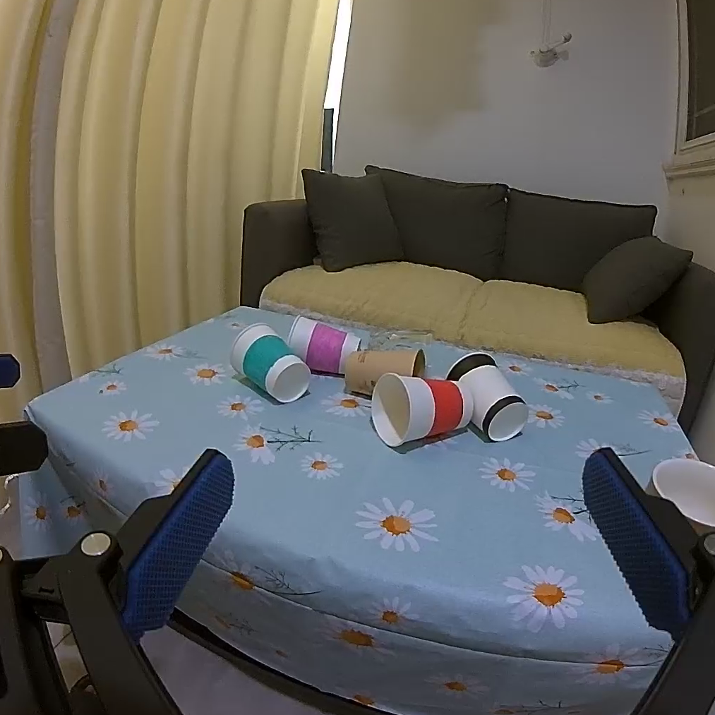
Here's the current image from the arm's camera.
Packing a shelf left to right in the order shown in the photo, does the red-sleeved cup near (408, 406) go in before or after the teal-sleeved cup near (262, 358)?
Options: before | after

after

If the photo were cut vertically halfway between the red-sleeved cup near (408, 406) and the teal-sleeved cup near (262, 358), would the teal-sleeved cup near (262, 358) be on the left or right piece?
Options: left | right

left

